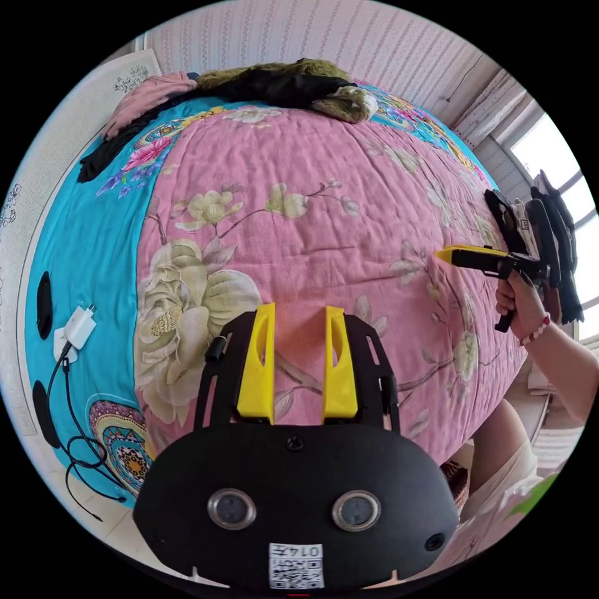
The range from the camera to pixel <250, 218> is 19.3 centimeters.
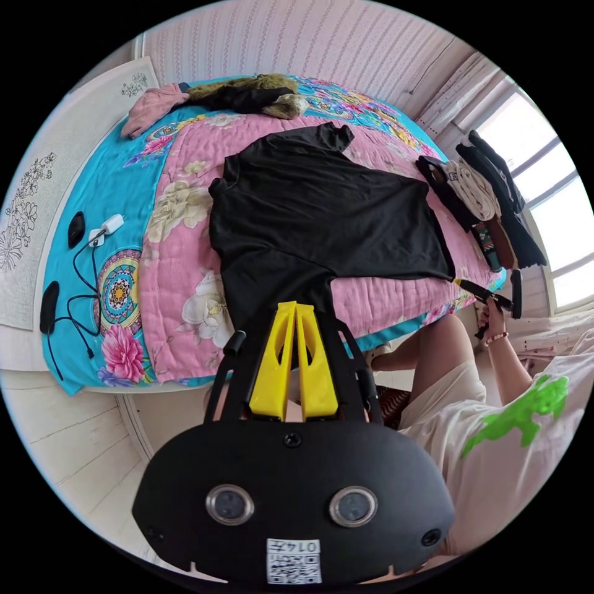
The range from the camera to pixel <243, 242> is 29.9 centimeters.
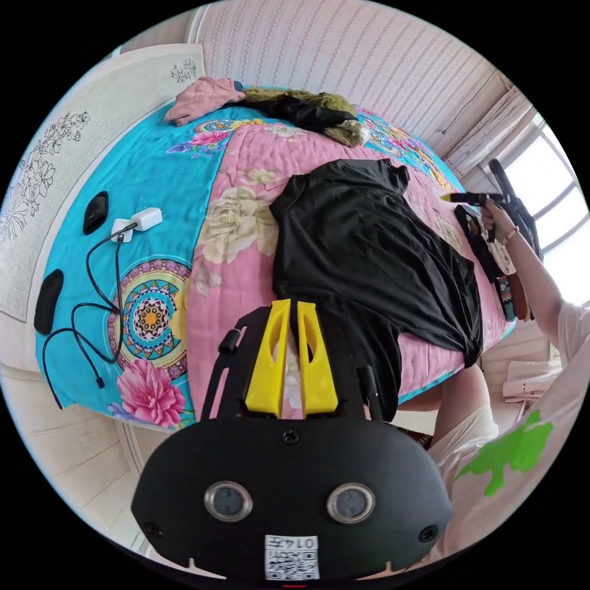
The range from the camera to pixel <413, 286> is 33.1 centimeters.
